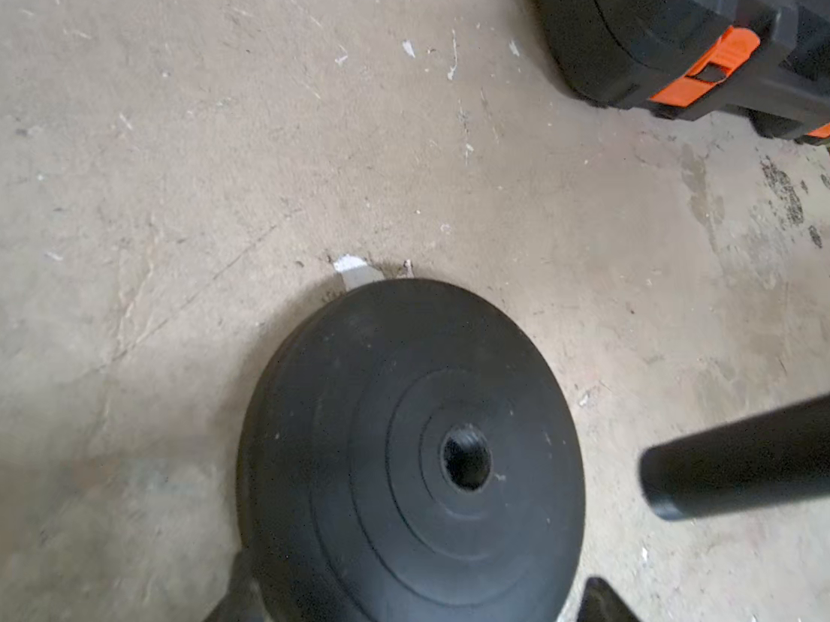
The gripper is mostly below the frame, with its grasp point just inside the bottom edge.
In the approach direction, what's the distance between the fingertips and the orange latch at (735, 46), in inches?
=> Close to 8.9 in.
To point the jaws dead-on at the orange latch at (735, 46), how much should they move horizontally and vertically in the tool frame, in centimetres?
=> Move 15.6 cm right and 9.1 cm up.
